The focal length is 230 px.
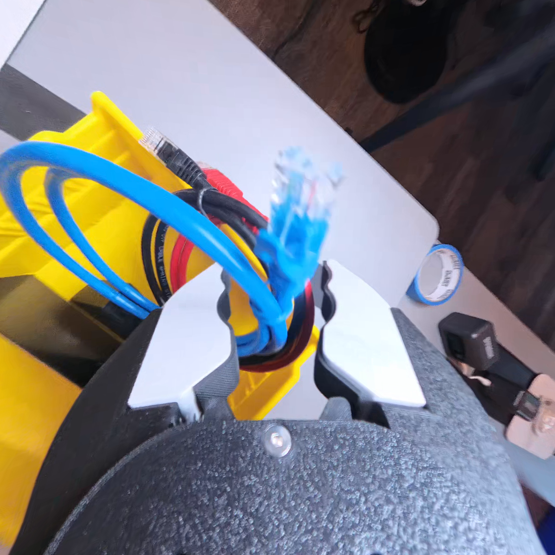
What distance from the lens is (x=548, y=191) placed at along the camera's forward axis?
57.62 inches

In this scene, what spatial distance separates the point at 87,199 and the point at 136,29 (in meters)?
0.16

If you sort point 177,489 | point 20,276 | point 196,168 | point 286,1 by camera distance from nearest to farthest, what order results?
point 177,489
point 196,168
point 20,276
point 286,1

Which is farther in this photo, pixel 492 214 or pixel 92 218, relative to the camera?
pixel 492 214

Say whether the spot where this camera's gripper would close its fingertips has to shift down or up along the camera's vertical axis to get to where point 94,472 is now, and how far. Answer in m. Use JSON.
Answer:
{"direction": "down", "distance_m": 0.049}

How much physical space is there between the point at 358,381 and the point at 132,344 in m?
0.07

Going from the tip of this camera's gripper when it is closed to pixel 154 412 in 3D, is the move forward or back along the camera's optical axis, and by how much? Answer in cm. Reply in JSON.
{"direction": "back", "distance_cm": 8.6}

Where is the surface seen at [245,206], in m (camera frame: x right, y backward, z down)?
(-0.015, -0.112, -0.034)

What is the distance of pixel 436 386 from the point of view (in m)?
0.06

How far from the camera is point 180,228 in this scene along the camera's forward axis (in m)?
0.06

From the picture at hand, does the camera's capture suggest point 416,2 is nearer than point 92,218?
No

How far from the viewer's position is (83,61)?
196 mm

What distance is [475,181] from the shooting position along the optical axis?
4.209ft

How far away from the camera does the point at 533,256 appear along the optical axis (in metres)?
1.51

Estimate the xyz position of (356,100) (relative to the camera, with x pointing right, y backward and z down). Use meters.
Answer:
(0.345, -1.020, -0.775)

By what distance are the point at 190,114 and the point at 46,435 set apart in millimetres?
338

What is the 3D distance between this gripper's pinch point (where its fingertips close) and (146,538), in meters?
0.12

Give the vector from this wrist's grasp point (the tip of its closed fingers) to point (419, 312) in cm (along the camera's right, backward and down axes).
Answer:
(23.5, -24.1, 6.7)

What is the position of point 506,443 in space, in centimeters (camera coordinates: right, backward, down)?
(50.8, -51.7, 36.8)

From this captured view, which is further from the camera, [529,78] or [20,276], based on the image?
[529,78]

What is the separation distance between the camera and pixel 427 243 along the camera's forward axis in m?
0.33

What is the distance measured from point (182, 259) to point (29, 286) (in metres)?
0.14

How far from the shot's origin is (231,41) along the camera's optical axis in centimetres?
22.3

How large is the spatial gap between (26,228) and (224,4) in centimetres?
118.7

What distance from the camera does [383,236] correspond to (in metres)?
0.30

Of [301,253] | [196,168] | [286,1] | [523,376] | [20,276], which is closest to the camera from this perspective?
[301,253]

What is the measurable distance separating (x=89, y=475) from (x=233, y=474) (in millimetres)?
30
